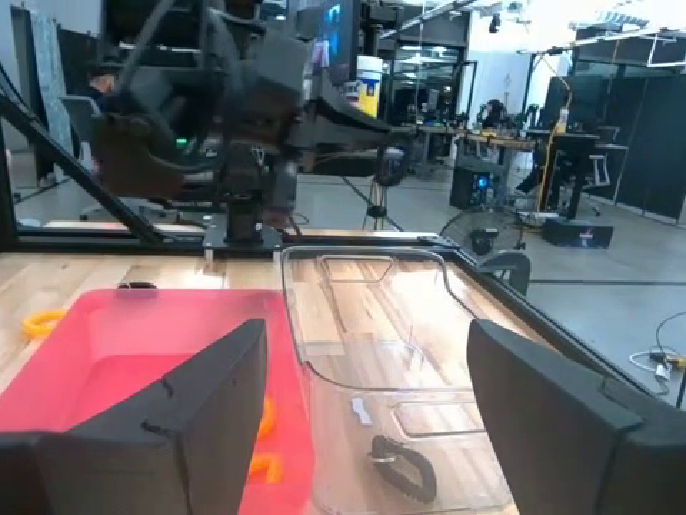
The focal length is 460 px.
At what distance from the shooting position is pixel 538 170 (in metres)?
4.216

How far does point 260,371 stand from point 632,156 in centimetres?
579.4

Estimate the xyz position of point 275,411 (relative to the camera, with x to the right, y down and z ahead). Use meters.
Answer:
(-0.058, 0.131, 0.391)

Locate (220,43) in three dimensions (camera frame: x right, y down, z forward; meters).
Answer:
(-0.088, -0.153, 0.327)

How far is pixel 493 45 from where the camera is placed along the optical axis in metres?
5.018

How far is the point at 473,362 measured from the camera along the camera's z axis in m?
0.103

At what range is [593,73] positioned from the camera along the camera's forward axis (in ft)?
15.772

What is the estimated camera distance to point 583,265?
139.68 inches

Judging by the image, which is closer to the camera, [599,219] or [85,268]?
[85,268]

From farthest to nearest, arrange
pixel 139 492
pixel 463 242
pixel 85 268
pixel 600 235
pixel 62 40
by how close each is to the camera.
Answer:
1. pixel 600 235
2. pixel 62 40
3. pixel 463 242
4. pixel 85 268
5. pixel 139 492

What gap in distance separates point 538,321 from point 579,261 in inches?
136.48

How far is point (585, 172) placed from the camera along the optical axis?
409.5cm

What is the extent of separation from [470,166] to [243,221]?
416.0 cm

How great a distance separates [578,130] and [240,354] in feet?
15.440

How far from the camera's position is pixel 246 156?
2.206 feet

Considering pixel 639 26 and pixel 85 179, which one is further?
pixel 639 26

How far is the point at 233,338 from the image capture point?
0.092m
